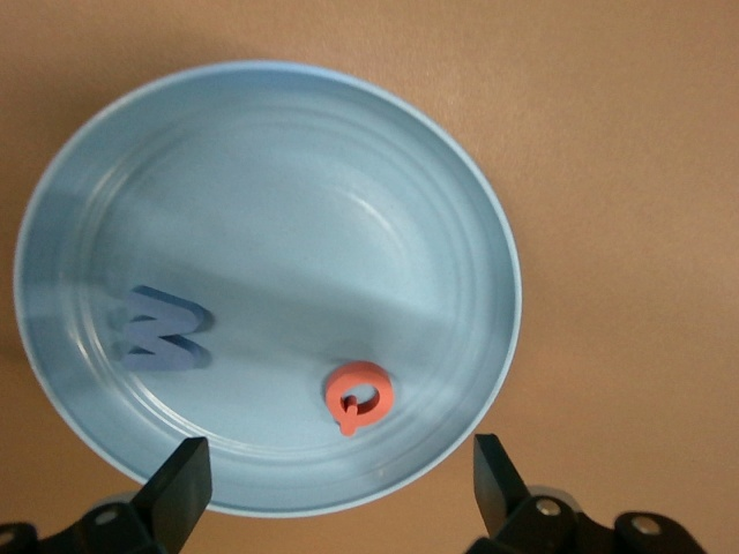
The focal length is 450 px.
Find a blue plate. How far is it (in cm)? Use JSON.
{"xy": [283, 196], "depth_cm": 18.1}
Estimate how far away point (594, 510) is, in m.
0.26
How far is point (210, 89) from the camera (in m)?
0.15
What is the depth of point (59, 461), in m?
0.22
